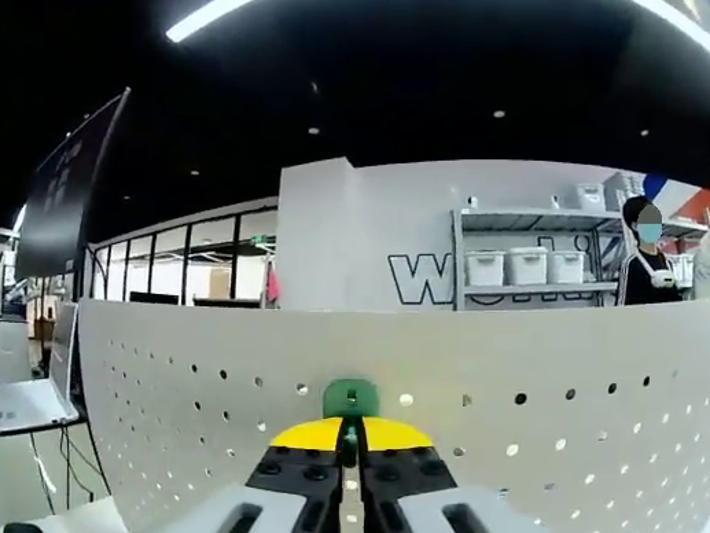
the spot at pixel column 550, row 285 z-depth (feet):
5.7
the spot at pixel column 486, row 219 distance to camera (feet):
6.8
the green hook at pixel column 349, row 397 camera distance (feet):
0.4
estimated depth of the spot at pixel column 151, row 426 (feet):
0.5
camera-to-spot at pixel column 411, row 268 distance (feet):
8.5
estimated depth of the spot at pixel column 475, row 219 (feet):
6.9
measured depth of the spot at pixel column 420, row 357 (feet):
0.4
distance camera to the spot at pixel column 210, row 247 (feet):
12.5
